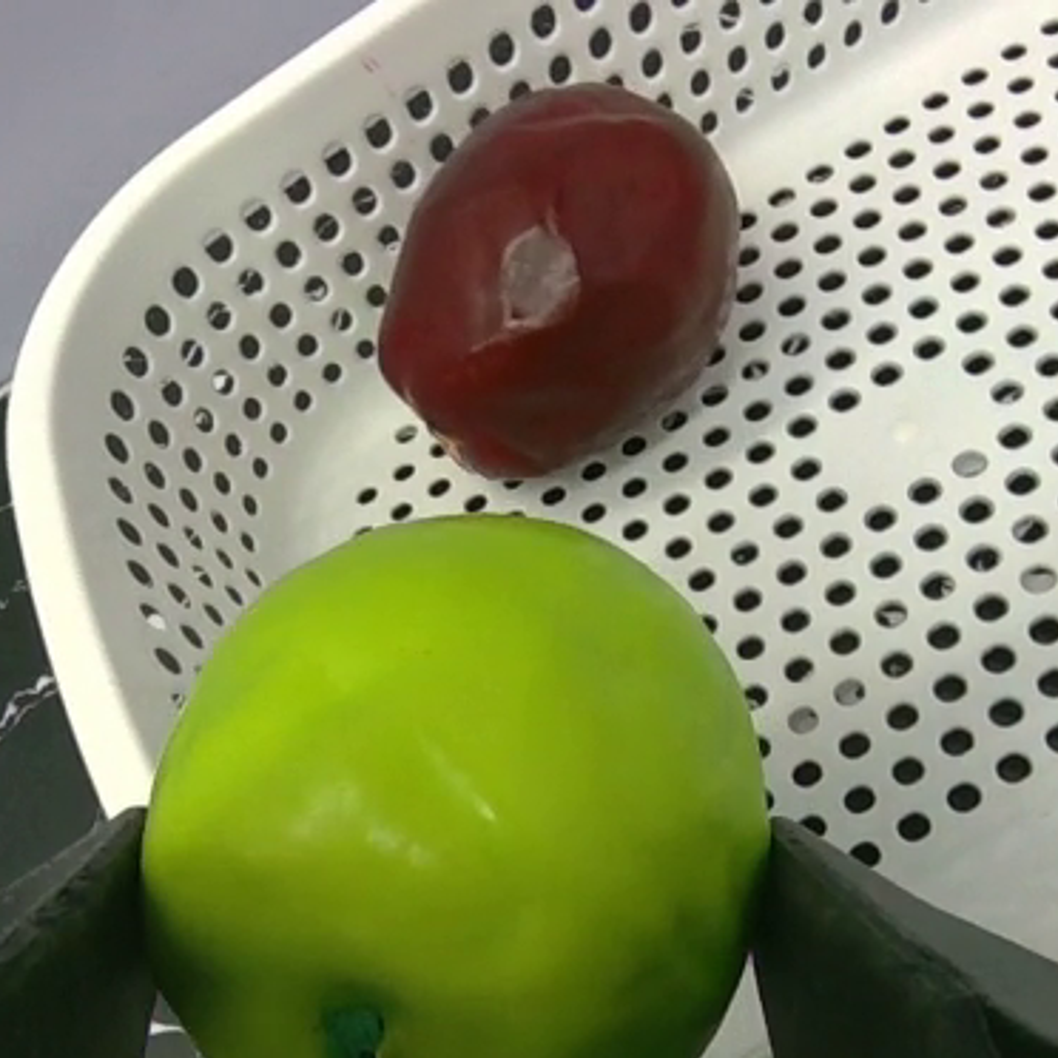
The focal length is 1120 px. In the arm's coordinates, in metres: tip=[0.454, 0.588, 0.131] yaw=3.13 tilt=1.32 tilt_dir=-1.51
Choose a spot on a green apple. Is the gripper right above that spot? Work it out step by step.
Green apple: pixel (453, 846)
Where the gripper would land: (461, 839)
Gap right in the picture ≈ 0.011 m
Gap up in the picture ≈ -0.014 m
Picture right, in the arm's axes = (cos(yaw), sin(yaw)) = (cos(3.13), sin(3.13)) = (-1.000, 0.012)
Picture up, in the arm's axes = (-sin(yaw), cos(yaw)) = (-0.012, -1.000)
Move = gap right × picture right + gap up × picture up = 0.011 × (-1.000, 0.012) + (-0.014) × (-0.012, -1.000) = (-0.011, 0.014) m
Goal = tip + move = (0.454, 0.588) + (-0.011, 0.014) = (0.443, 0.602) m
Length of the move = √((-0.011)² + 0.014²) = 0.018 m
Lined up (within 0.02 m)? 0.018 < 0.02, so yes
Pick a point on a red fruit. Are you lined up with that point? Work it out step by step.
Red fruit: pixel (561, 291)
Where the gripper would land: (461, 839)
Gap right in the picture ≈ 0.010 m
Gap up in the picture ≈ 0.132 m
Picture right, in the arm's axes = (cos(yaw), sin(yaw)) = (cos(3.13), sin(3.13)) = (-1.000, 0.012)
Picture up, in the arm's axes = (-sin(yaw), cos(yaw)) = (-0.012, -1.000)
Move = gap right × picture right + gap up × picture up = 0.010 × (-1.000, 0.012) + 0.132 × (-0.012, -1.000) = (-0.012, -0.132) m
Goal = tip + move = (0.454, 0.588) + (-0.012, -0.132) = (0.442, 0.456) m
Length of the move = √((-0.012)² + (-0.132)²) = 0.133 m
Lined up (within 0.02 m)? 0.133 ≥ 0.02, so no
